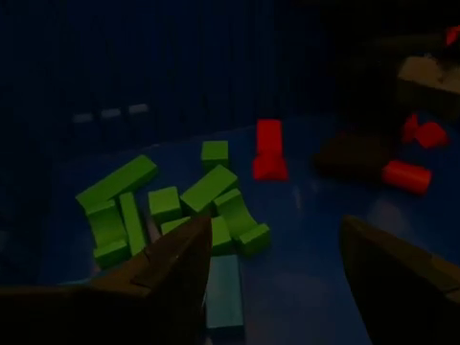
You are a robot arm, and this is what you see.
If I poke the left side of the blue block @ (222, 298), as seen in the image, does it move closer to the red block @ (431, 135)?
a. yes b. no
a. yes
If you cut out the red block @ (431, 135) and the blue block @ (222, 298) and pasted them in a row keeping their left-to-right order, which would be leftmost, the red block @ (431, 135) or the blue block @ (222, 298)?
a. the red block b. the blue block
b. the blue block
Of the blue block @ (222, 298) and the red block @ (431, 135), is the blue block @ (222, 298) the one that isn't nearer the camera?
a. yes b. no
b. no
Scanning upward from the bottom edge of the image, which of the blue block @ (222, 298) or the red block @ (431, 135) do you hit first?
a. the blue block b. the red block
a. the blue block
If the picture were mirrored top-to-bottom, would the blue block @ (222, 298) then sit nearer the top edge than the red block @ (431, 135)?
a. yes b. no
a. yes
